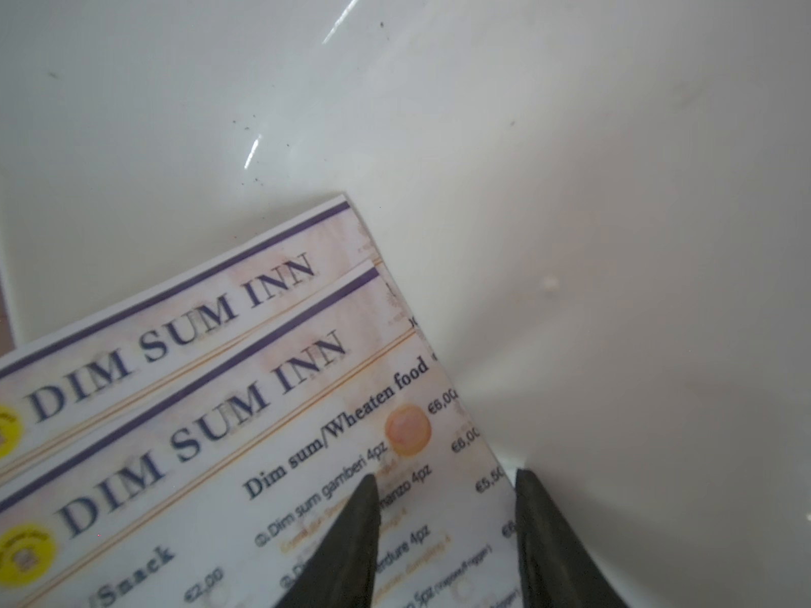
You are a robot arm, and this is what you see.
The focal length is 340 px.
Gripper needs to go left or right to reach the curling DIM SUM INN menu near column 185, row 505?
Left.

